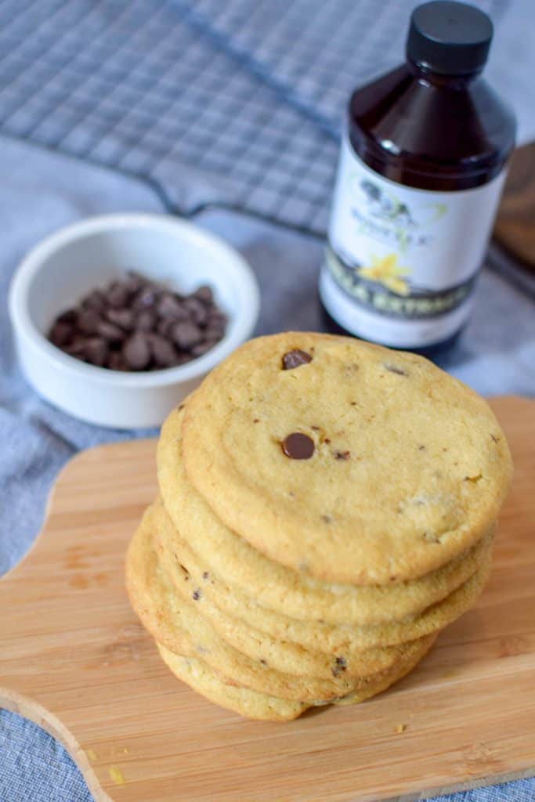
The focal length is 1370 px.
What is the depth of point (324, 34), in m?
0.67
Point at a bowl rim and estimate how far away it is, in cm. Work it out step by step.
Pixel: (128, 224)
Endpoints: (8, 296), (258, 301)
Apparent size = sqrt((258 - 8)**2 + (301 - 296)**2) = 250 px
Actual size ~ 9.0 cm
Depth = focal length * actual size / apparent size = 1370 * 9.0 / 250 = 49.3 cm
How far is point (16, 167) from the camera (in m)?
0.58
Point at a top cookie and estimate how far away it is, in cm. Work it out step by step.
Pixel: (345, 457)
Endpoints: (185, 416), (502, 498)
Apparent size = sqrt((502 - 185)**2 + (498 - 416)**2) = 327 px
Actual size ~ 9.2 cm
Depth = focal length * actual size / apparent size = 1370 * 9.2 / 327 = 38.5 cm
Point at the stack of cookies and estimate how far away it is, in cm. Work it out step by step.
Pixel: (316, 522)
Endpoints: (185, 679), (441, 371)
Apparent size = sqrt((441 - 185)**2 + (679 - 371)**2) = 400 px
Actual size ~ 11.2 cm
Depth = focal length * actual size / apparent size = 1370 * 11.2 / 400 = 38.4 cm
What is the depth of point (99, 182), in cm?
58.5
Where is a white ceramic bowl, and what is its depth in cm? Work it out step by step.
Pixel: (98, 267)
Endpoints: (21, 361), (237, 253)
Apparent size = sqrt((237 - 21)**2 + (361 - 253)**2) = 241 px
Actual size ~ 8.9 cm
Depth = focal length * actual size / apparent size = 1370 * 8.9 / 241 = 50.6 cm
